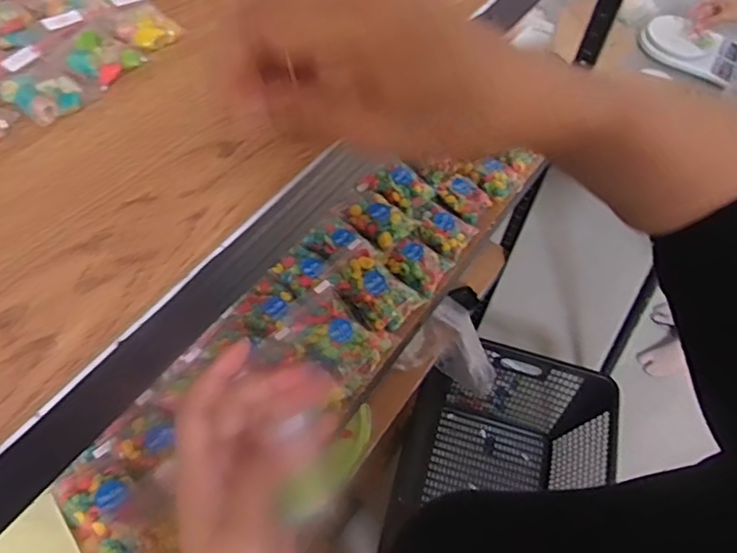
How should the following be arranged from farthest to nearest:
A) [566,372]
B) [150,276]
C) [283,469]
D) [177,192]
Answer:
[566,372], [283,469], [177,192], [150,276]

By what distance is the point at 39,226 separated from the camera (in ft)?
0.85

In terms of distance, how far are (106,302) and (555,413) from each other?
1.28 m

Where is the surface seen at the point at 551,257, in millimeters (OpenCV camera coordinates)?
(492, -52, 1553)

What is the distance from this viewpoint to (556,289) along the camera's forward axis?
5.172ft

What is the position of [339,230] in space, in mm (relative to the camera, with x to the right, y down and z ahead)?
(-38, -59, 742)

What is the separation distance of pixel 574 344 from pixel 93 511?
134.8 cm

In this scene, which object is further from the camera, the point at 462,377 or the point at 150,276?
the point at 462,377

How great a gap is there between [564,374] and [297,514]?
1087mm

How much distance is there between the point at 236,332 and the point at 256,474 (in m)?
0.39

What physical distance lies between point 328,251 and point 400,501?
2.115ft

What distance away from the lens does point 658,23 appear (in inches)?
45.54

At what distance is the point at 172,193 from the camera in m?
0.27

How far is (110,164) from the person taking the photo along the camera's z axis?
28.2cm

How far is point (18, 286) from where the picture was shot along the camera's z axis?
0.24 meters

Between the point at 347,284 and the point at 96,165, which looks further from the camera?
the point at 347,284

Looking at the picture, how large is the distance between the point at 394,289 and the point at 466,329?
35.6 centimetres

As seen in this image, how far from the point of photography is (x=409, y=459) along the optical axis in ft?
4.47

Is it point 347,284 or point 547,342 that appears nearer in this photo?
point 347,284

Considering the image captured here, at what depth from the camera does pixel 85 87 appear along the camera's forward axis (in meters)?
0.30

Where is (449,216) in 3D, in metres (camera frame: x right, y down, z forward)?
(0.111, -0.082, 0.790)

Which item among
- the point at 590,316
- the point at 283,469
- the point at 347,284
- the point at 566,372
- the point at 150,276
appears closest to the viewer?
the point at 150,276

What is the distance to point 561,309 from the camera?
158.7 centimetres
